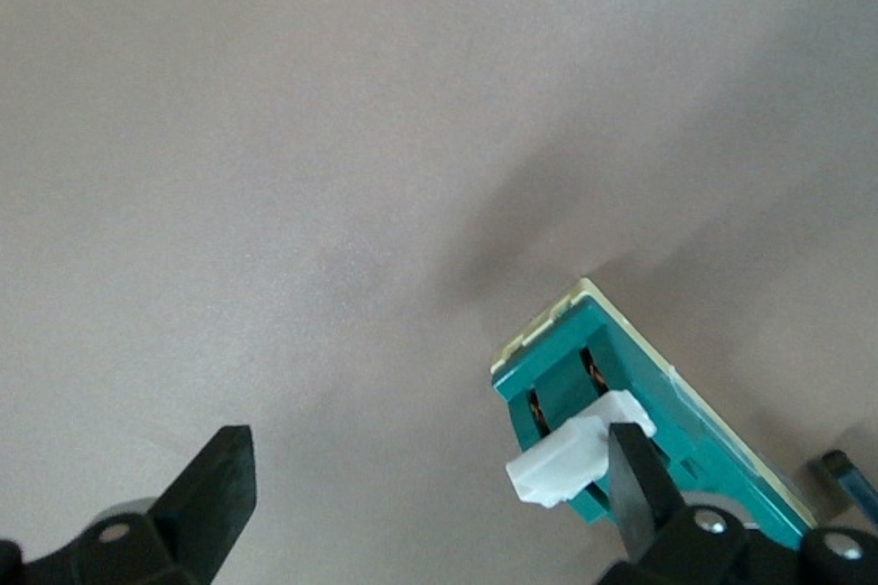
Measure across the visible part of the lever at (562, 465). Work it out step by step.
Actual span ≈ 4.1 cm
Edge pixels: (518, 497), (642, 408)
Span in pixels = sqrt((642 - 518)^2 + (497 - 408)^2) = 153 px
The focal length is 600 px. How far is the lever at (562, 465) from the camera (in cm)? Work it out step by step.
Depth = focal length * actual span / span in pixels = 600 * 4.1 / 153 = 16.1 cm
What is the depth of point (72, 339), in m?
0.248
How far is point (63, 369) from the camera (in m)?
0.251
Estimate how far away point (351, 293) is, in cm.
22.3
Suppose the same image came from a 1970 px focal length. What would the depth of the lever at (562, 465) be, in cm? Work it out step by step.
Depth = focal length * actual span / span in pixels = 1970 * 4.1 / 153 = 52.8 cm
